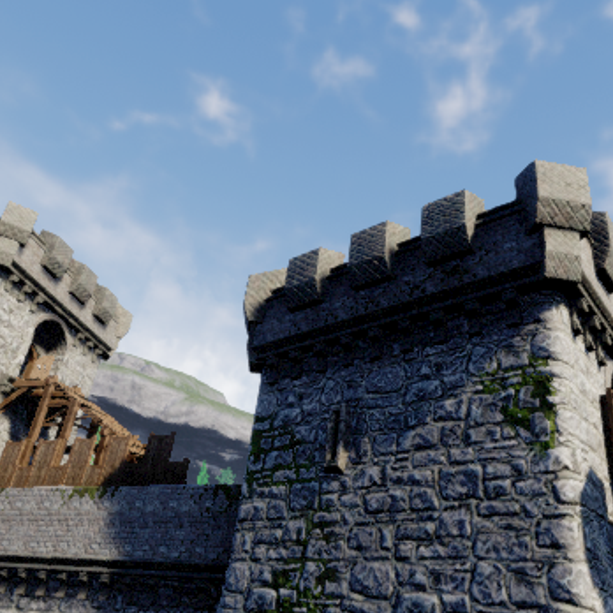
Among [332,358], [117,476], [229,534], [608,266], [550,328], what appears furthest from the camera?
[117,476]

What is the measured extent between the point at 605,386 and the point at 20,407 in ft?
89.5

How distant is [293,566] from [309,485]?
6.73 feet

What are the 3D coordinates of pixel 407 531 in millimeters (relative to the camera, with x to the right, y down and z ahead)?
(2367, 5168, 12471)

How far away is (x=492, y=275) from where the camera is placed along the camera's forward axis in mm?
13495

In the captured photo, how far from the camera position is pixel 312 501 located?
1475cm

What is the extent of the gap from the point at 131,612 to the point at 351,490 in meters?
10.2

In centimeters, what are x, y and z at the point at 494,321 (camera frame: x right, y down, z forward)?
(468, 41, 1349)

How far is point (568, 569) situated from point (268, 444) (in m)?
9.21

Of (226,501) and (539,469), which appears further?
(226,501)

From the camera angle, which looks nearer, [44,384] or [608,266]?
[608,266]

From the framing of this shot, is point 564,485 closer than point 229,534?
Yes

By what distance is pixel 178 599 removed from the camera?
18334mm

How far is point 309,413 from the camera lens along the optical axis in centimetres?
1634

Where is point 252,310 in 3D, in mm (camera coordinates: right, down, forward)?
(-1681, 218, 19192)

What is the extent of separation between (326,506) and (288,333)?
5.65 meters

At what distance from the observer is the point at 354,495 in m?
13.9

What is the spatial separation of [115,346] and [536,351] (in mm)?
30095

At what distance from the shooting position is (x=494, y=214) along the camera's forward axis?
14539mm

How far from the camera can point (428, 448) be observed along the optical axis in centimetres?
1309

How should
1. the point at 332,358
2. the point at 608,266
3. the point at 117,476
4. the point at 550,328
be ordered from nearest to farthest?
1. the point at 550,328
2. the point at 608,266
3. the point at 332,358
4. the point at 117,476

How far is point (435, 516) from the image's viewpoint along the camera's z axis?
1216cm

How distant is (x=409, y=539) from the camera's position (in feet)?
40.5
